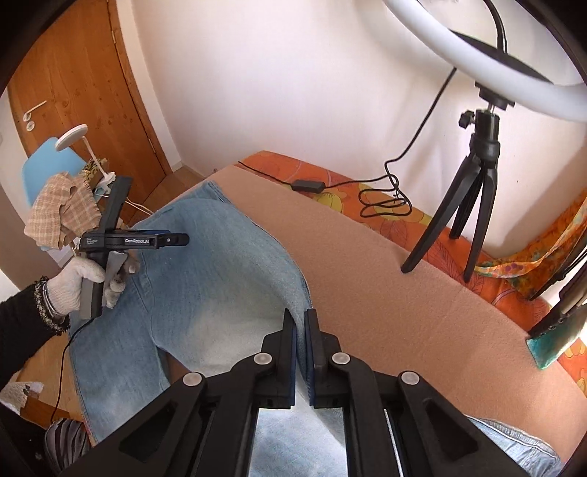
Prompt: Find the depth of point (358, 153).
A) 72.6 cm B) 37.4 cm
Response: B) 37.4 cm

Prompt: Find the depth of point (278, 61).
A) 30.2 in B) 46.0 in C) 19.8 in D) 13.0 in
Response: D) 13.0 in

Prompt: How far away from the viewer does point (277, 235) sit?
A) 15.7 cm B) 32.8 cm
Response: B) 32.8 cm

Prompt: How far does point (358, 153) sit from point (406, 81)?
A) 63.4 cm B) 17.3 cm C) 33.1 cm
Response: B) 17.3 cm

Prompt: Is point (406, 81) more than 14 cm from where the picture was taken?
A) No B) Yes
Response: B) Yes

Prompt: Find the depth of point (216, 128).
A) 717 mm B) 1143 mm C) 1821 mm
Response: A) 717 mm

